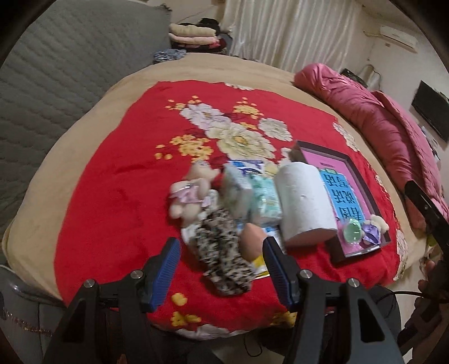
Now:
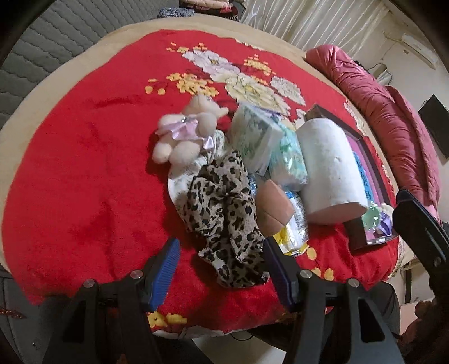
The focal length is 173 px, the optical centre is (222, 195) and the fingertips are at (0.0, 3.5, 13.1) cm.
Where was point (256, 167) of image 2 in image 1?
[239, 215]
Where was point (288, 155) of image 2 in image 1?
[261, 202]
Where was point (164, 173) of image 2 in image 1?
[178, 225]
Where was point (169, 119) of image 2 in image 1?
[177, 186]
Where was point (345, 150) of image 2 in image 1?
[313, 185]
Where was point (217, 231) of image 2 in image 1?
[214, 259]
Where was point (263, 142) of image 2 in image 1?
[239, 199]
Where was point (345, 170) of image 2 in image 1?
[309, 204]
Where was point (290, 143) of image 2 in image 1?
[263, 192]
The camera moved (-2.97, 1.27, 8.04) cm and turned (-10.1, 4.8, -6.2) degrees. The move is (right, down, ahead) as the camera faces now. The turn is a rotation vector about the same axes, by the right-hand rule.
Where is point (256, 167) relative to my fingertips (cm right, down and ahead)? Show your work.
In image 1: (239, 215)
Lens distortion: small
Without the rotation = (239, 215) rotated by (10.1, -4.8, 6.2) degrees = (224, 185)
Shift in x = 224 - 256 = -32 px
Pixels from centre = 224 - 222 = 2 px
Depth = (focal length * move right - pixels from centre * move ahead) / shift = (173 * (-2.97) - 2 * 8.04) / (-32) = (-513.81 - 16.08) / (-32) = -529.89 / (-32) = 16.6 cm
Right of the camera = (x - centre x) * depth / focal length = (256 - 222) * 16.6 / 173 = 3.3 cm
Down from the camera = (y - centre y) * depth / focal length = (167 - 195) * 16.6 / 173 = -2.7 cm
Offset = (right, down, depth) - fingertips = (3.3, -2.7, 16.6) - (0.0, 3.5, 13.1) = (3.3, -6.2, 3.5) cm
Between the fingers? no
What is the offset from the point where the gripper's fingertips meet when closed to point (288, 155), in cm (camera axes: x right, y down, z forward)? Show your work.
In image 1: (261, 202)
Lens distortion: too large to triangulate
Estimated depth ≈ 16.0 cm
Right of the camera ≈ 6.6 cm
Down from the camera ≈ -4.0 cm
Offset = (right, down, depth) - fingertips = (6.6, -4.0, 16.0) - (0.0, 3.5, 13.1) = (6.6, -7.5, 2.9) cm
Between the fingers? no
